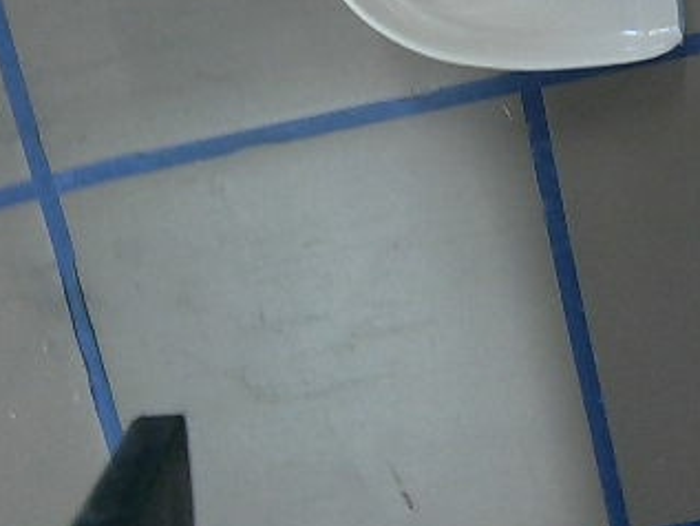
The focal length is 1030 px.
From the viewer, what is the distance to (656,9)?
1.481 ft

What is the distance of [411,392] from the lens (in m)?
0.52

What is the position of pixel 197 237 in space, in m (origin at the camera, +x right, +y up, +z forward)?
(-0.073, 0.013, 0.507)

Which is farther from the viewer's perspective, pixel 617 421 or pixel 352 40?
pixel 617 421

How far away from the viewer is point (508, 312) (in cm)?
50.2

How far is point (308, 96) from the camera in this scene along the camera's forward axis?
1.587ft

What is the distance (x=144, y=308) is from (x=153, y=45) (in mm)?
129

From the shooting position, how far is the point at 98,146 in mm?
501

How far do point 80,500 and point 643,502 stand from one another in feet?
0.94

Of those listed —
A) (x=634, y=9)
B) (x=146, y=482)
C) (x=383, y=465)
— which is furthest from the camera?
(x=383, y=465)

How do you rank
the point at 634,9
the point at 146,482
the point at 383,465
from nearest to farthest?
the point at 146,482 → the point at 634,9 → the point at 383,465

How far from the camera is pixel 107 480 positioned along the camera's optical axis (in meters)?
0.13

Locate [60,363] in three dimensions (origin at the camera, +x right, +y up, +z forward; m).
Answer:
(-0.143, -0.049, 0.532)

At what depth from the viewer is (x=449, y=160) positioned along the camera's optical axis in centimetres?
48.5

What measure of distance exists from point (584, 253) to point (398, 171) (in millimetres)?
97

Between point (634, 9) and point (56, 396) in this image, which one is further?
point (56, 396)

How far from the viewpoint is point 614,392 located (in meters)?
0.51

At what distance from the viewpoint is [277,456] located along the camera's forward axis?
1.750 ft

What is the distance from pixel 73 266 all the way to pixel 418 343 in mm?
173

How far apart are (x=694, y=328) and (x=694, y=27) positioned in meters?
0.14

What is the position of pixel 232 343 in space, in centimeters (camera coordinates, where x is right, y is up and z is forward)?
(-5.7, -3.9, 52.0)

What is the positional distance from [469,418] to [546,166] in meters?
0.13

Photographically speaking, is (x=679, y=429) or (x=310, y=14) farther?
(x=679, y=429)
